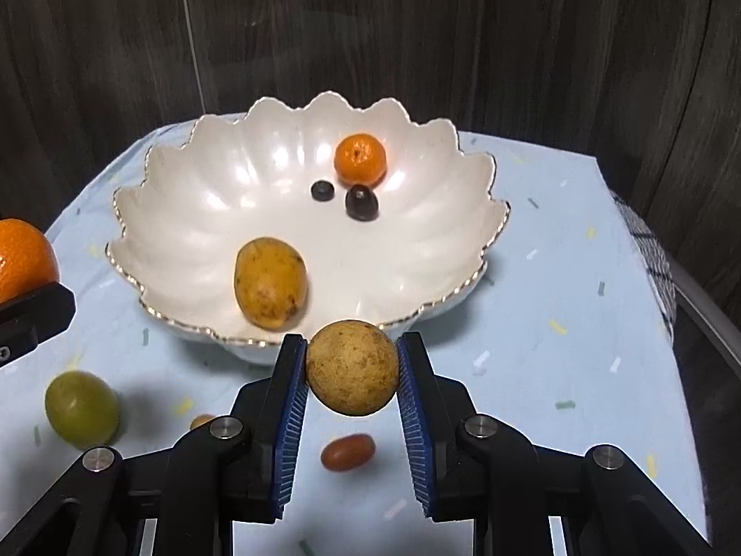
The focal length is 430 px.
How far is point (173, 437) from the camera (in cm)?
22.0
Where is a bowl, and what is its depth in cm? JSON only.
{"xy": [241, 178], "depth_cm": 38.8}
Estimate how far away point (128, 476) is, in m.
0.062
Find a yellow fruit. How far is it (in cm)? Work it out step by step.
Position in the image: (272, 286)
Edge pixels: (234, 283), (306, 283)
Apparent size = 306 - 234 = 72 px
Physical size ≈ 4.7 cm
Depth = focal length × physical size / apparent size = 430 × 4.7 / 72 = 28.1 cm
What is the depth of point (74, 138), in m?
0.523
